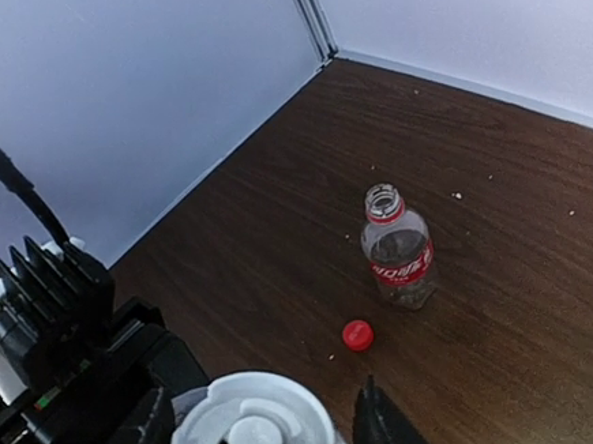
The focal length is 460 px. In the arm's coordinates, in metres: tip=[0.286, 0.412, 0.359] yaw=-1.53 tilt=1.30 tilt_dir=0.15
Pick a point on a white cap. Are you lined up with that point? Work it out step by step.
White cap: at (252, 432)
Going straight down, the gripper lands at: (265, 412)
Gap right in the image ≈ 0.007 m (measured parallel to the ground, though from here the point appears left of the landing spot)
Gap up in the image ≈ -0.011 m
Image right, in the arm's axes = (cos(yaw), sin(yaw)) = (cos(-1.53), sin(-1.53)) = (0.041, -0.999)
Image up, in the arm's axes = (-sin(yaw), cos(yaw)) = (0.999, 0.041)
Move = gap right × image right + gap up × image up = 0.007 × (0.041, -0.999) + (-0.011) × (0.999, 0.041) = (-0.011, -0.007) m
Goal = tip + move = (0.286, 0.412) + (-0.011, -0.007) = (0.275, 0.405) m
Length of the move = √((-0.011)² + (-0.007)²) = 0.013 m
Lined up (within 0.02 m)? 0.013 < 0.02, so yes
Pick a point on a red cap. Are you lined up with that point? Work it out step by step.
Red cap: at (357, 333)
Going straight down, the gripper lands at: (265, 412)
Gap right in the image ≈ -0.035 m (measured parallel to the ground, though from here the point appears right of the landing spot)
Gap up in the image ≈ 0.188 m
Image right, in the arm's axes = (cos(yaw), sin(yaw)) = (cos(-1.53), sin(-1.53)) = (0.041, -0.999)
Image up, in the arm's axes = (-sin(yaw), cos(yaw)) = (0.999, 0.041)
Move = gap right × image right + gap up × image up = -0.035 × (0.041, -0.999) + 0.188 × (0.999, 0.041) = (0.186, 0.043) m
Goal = tip + move = (0.286, 0.412) + (0.186, 0.043) = (0.472, 0.455) m
Length of the move = √(0.186² + 0.043²) = 0.191 m
Lined up (within 0.02 m)? 0.191 ≥ 0.02, so no
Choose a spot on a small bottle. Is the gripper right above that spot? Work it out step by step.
Small bottle: at (397, 249)
Going straight down, the gripper lands at: (265, 412)
Gap right in the image ≈ 0.026 m
Gap up in the image ≈ 0.205 m
Image right, in the arm's axes = (cos(yaw), sin(yaw)) = (cos(-1.53), sin(-1.53)) = (0.041, -0.999)
Image up, in the arm's axes = (-sin(yaw), cos(yaw)) = (0.999, 0.041)
Move = gap right × image right + gap up × image up = 0.026 × (0.041, -0.999) + 0.205 × (0.999, 0.041) = (0.206, -0.018) m
Goal = tip + move = (0.286, 0.412) + (0.206, -0.018) = (0.492, 0.394) m
Length of the move = √(0.206² + (-0.018)²) = 0.207 m
Lined up (within 0.02 m)? 0.207 ≥ 0.02, so no
